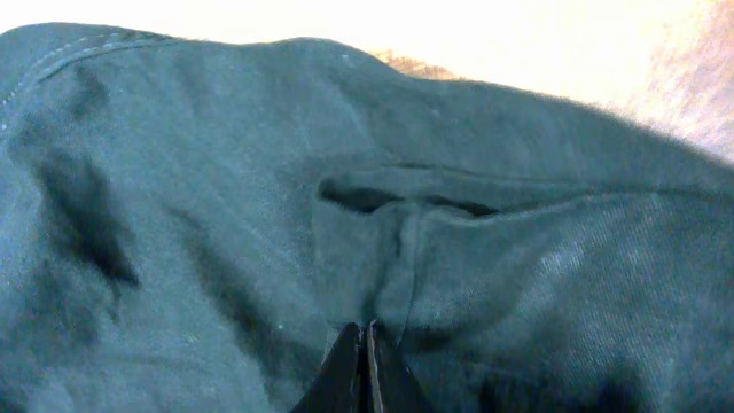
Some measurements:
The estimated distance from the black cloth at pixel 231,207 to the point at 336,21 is 68 millimeters.
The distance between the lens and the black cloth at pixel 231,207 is 126 millimeters.
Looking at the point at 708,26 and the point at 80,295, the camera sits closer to the point at 708,26.
